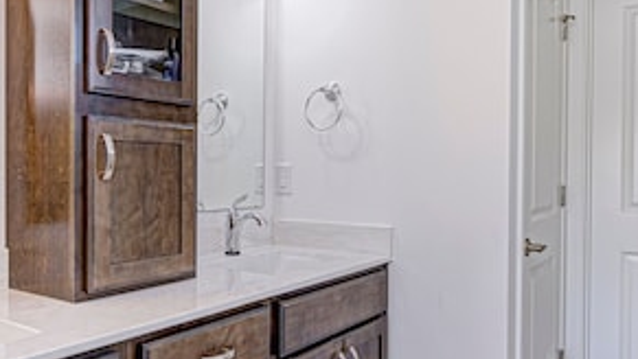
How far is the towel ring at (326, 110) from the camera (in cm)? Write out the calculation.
Edge pixels: (323, 84), (323, 133)
True size: about 18.9 cm
Size in the image = 133 - 84 = 49 px
Focal length: about 580 px
Depth = focal length * true size / size in the image = 580 * 18.9 / 49 = 223.7 cm
